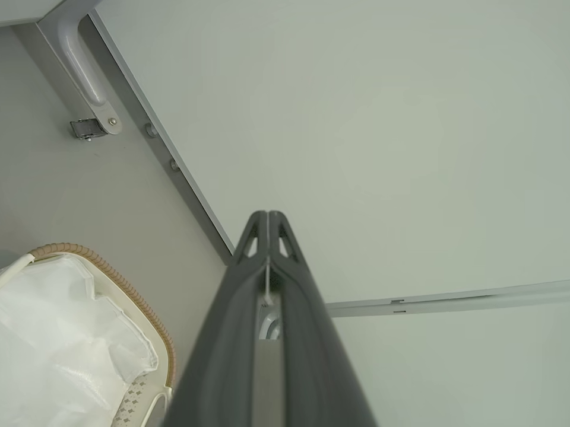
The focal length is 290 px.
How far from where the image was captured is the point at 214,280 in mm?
844

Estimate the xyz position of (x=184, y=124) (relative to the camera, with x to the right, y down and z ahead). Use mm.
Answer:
(-219, -197, 616)

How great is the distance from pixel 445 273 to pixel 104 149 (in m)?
0.862

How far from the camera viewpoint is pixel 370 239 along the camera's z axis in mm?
743

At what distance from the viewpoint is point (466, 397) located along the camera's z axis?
1.140 meters

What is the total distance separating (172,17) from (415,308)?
945 millimetres

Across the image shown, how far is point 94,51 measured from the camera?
1.869 feet

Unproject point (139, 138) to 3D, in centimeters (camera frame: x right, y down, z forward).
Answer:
(-34.6, -18.1, 66.1)

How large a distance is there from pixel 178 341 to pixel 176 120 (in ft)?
1.669

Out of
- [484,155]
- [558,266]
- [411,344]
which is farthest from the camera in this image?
[411,344]

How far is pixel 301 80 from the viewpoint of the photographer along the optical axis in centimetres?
53.0

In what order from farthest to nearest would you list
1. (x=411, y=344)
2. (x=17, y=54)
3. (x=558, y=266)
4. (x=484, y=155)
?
(x=411, y=344) > (x=558, y=266) > (x=484, y=155) > (x=17, y=54)

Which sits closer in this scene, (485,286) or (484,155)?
(484,155)

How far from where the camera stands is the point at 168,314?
0.652 metres

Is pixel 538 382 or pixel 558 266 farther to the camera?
pixel 538 382

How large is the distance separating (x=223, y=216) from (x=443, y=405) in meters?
1.188

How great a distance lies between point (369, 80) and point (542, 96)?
27.7 cm

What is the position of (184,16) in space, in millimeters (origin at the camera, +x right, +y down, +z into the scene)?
(-178, -352, 485)

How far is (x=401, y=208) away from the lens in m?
0.674

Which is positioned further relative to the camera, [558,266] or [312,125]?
[558,266]

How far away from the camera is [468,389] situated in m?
1.105

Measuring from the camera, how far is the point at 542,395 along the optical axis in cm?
106.4

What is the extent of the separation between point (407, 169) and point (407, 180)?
0.087 feet
